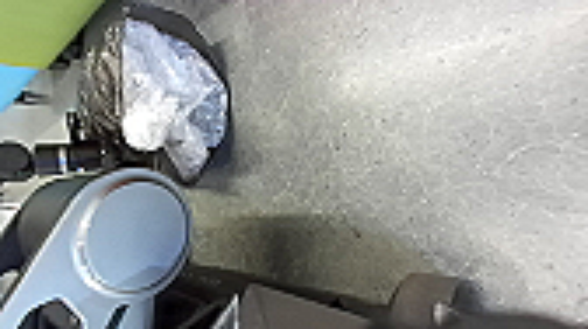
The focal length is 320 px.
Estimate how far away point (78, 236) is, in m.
0.28
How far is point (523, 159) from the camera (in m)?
0.34
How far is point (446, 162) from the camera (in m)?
0.38
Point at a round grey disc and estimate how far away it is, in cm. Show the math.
Pixel: (134, 243)
Opposite edges: (136, 183), (136, 288)
Span in the image = 288 − 183 = 105 px
Actual span ≈ 10.5 cm
Distance = focal length × actual span / span in the image = 320 × 10.5 / 105 = 32.0 cm
